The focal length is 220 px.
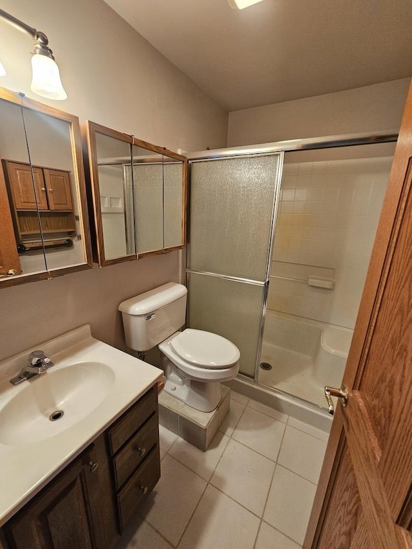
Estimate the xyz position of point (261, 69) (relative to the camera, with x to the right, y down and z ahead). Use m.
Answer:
(0.37, -1.37, 1.50)

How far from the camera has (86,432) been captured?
71 centimetres

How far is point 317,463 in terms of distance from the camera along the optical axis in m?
1.38

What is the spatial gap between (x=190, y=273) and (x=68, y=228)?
3.50 feet

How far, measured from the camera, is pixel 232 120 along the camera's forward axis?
2184 millimetres

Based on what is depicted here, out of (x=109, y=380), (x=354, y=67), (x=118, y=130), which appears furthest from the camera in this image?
(x=354, y=67)

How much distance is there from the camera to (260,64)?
4.77ft

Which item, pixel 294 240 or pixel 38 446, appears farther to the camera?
pixel 294 240

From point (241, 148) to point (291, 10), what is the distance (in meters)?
0.61

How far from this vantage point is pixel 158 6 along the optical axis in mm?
1071

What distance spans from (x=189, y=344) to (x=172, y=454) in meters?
0.67

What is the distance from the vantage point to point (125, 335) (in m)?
1.42

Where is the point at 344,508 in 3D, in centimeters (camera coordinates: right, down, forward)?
(39, 66, 64)

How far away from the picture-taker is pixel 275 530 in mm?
1078

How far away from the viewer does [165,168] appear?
1502 mm

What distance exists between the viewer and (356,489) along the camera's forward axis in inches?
23.2

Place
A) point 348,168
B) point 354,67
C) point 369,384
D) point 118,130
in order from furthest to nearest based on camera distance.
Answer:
point 348,168 → point 354,67 → point 118,130 → point 369,384

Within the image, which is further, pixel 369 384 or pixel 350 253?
pixel 350 253

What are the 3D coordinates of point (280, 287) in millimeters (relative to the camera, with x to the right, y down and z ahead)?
(802, 139, 2424)

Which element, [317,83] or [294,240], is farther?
[294,240]

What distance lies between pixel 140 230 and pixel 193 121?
1033 mm

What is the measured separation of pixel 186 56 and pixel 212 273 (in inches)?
56.2

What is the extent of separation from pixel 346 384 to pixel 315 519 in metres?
0.57
